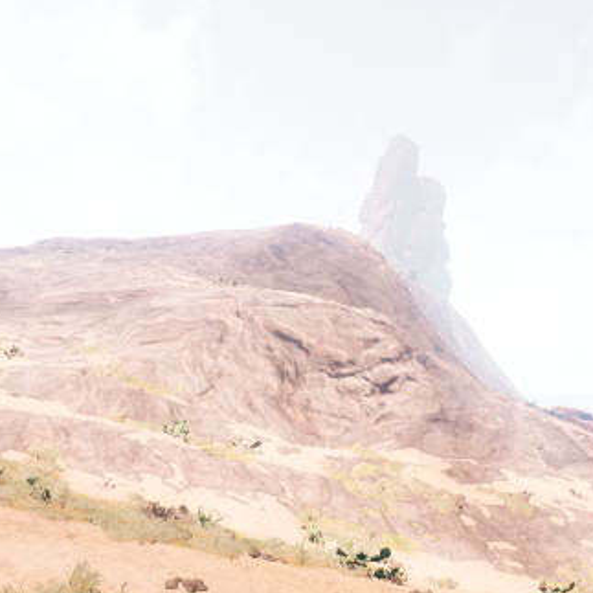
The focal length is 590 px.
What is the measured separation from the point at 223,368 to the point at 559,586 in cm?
1370

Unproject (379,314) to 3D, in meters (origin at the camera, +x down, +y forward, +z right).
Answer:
(1.05, 30.71, 4.31)

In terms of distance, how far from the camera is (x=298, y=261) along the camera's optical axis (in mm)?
43570

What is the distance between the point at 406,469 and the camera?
1981cm

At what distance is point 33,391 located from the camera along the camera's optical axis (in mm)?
18513

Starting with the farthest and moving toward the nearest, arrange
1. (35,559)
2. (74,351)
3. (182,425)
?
(74,351) → (182,425) → (35,559)

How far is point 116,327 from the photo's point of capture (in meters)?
24.6

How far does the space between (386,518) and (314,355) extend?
11.2m

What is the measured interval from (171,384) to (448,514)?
34.3 ft

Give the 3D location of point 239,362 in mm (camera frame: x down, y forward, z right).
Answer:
(2794, 24187, -2352)

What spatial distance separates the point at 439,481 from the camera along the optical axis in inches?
770

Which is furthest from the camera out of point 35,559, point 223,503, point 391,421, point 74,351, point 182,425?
point 391,421

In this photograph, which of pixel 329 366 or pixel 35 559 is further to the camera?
pixel 329 366

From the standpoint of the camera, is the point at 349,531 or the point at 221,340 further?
the point at 221,340

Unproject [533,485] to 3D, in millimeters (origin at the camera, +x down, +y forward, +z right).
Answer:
(6600, 20279, 8191)

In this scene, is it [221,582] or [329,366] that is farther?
[329,366]

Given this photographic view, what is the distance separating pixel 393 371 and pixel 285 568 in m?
17.7

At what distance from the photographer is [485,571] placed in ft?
48.0

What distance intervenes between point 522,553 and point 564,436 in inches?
435

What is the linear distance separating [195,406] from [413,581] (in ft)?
33.9

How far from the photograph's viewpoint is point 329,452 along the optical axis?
62.3 feet

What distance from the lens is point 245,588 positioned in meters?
7.93

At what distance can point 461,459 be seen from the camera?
2195cm
